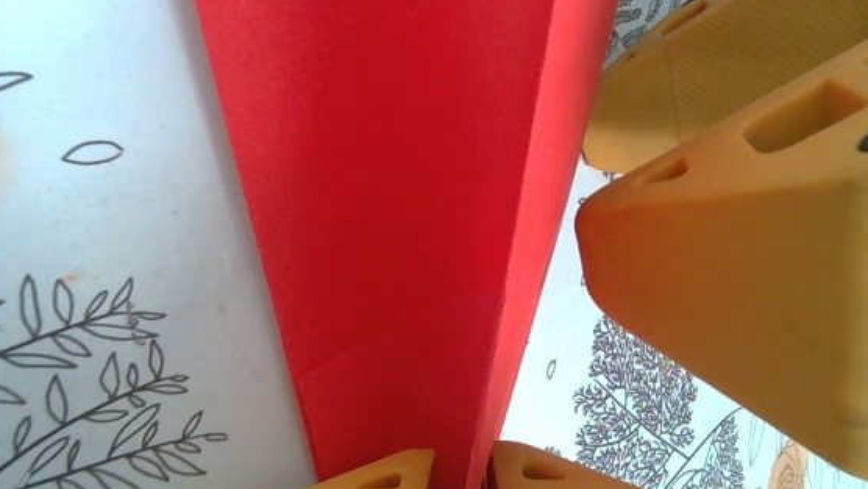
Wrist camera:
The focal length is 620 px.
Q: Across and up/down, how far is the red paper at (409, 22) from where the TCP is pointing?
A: 7 mm left, then 64 mm up
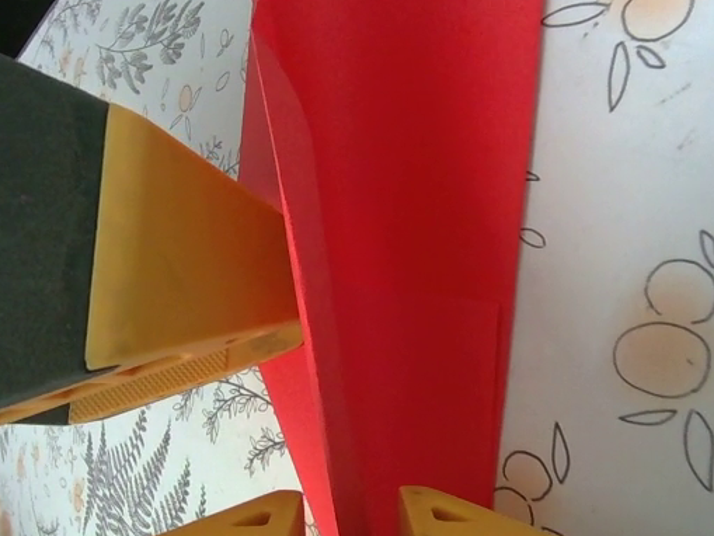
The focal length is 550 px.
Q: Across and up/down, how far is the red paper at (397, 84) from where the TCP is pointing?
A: 10 mm right, then 64 mm up
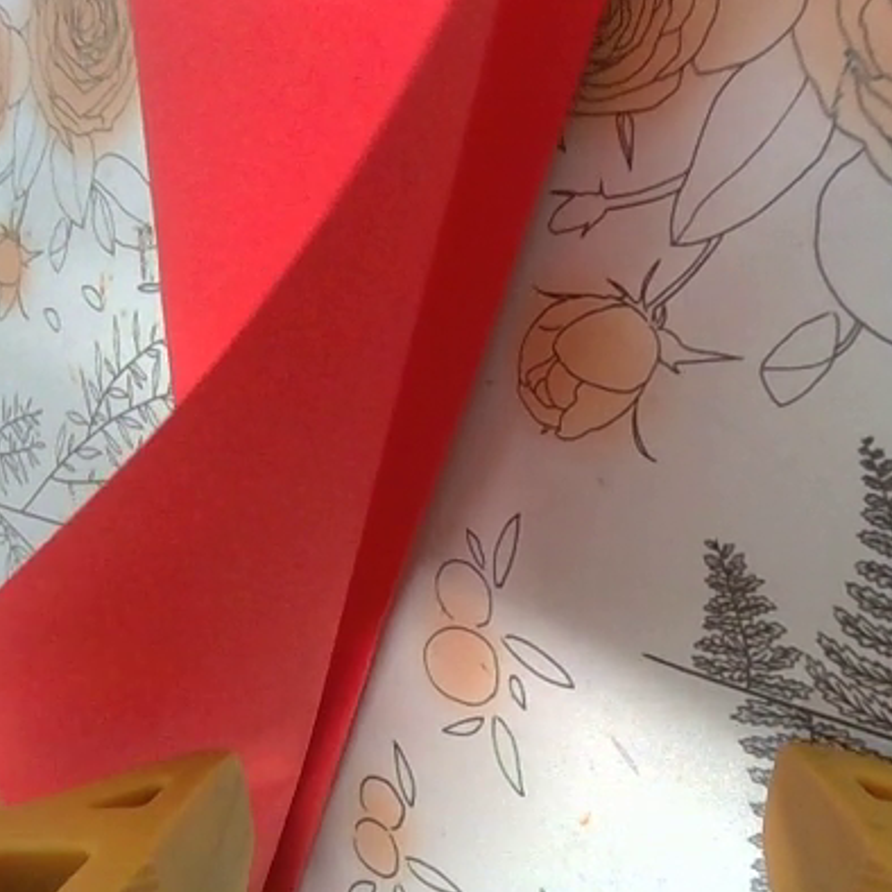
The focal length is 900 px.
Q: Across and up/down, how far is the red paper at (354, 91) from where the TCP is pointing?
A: 20 mm left, then 65 mm up
